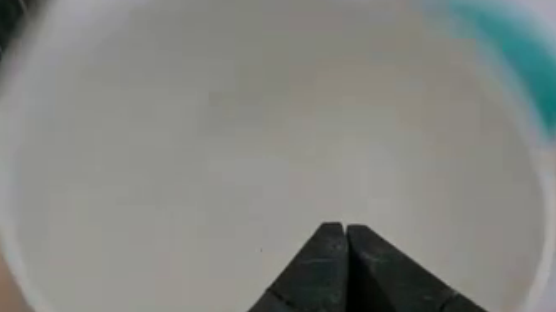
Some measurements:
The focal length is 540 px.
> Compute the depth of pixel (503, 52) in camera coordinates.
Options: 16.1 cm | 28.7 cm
28.7 cm
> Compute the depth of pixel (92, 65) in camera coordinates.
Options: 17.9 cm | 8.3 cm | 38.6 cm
17.9 cm
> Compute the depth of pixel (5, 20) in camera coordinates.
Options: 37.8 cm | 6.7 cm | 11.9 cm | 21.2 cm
37.8 cm
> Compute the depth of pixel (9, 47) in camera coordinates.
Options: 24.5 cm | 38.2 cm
38.2 cm
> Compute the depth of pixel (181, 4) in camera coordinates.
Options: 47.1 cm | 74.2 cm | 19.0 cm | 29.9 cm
19.0 cm
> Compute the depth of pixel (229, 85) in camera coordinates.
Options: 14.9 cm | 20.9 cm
20.9 cm
